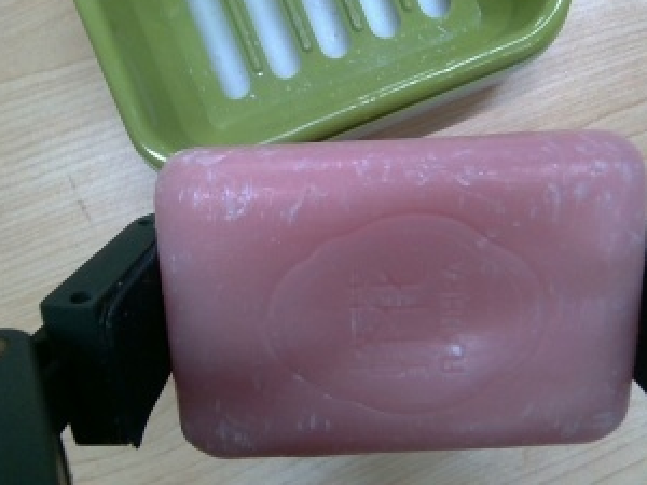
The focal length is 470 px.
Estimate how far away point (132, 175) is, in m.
0.162
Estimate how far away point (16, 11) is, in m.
0.160
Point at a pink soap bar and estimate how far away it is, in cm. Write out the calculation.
Location: (402, 274)
Edges: (166, 305), (638, 284)
Size in pixels = sqrt((638 - 166)^2 + (305 - 284)^2) = 472 px
True size ≈ 7.7 cm
Distance = focal length * true size / size in pixels = 470 * 7.7 / 472 = 7.7 cm
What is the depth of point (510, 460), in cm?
16.6
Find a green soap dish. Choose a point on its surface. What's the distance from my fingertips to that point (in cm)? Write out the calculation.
Where the fingertips would meet: pixel (380, 257), depth ≈ 11.4 cm
Green soap dish: pixel (253, 54), depth ≈ 15.4 cm
Forward = object depth - fingertip depth = 15.4 - 11.4 = 4.0 cm
Right of the fingertips ≈ -3.8 cm
Down from the fingertips ≈ -6.4 cm
Total distance = sqrt(forward^2 + right^2 + down^2) = sqrt(4.0^2 + (-3.8)^2 + (-6.4)^2) = 8.4 cm
